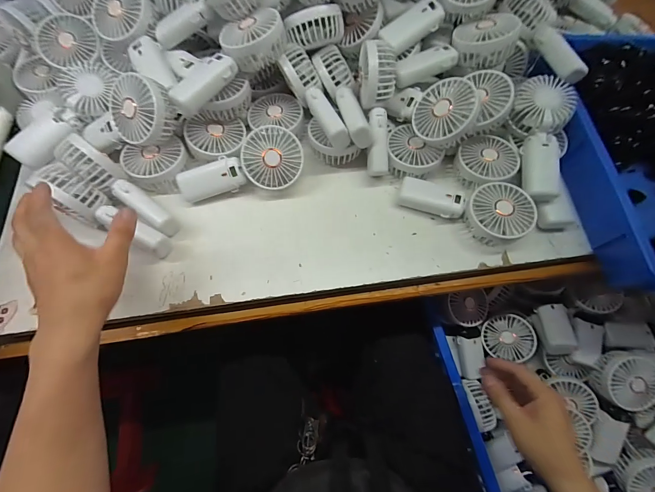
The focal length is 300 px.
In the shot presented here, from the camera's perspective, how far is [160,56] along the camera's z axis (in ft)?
1.468

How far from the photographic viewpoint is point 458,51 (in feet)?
1.469

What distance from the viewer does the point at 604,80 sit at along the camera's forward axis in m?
0.469

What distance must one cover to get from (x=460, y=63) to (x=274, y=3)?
0.932 ft

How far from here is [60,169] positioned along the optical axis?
377 millimetres

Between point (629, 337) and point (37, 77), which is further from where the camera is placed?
point (629, 337)

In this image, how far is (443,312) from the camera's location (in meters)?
0.604

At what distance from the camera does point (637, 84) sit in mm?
481

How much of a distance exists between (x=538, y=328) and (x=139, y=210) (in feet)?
2.334

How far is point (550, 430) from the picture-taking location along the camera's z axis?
340 millimetres

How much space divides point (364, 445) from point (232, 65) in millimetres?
559

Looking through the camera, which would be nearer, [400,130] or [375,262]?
[375,262]

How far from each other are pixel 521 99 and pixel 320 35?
12.05 inches

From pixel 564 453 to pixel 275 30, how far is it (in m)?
0.605

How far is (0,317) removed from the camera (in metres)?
0.388

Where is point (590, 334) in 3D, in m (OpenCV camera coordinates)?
(0.483, 0.162, 0.558)

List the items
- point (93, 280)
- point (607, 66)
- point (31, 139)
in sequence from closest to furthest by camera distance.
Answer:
point (93, 280), point (31, 139), point (607, 66)

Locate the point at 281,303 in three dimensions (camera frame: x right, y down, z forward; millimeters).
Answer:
(-62, 79, 417)

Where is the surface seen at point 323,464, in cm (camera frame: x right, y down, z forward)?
(-0.6, 30.0, 41.8)

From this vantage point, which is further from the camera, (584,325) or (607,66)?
(584,325)

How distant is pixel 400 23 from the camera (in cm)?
45.4

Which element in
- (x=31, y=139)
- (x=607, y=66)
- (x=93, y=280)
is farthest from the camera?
(x=607, y=66)

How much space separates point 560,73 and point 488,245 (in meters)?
0.272
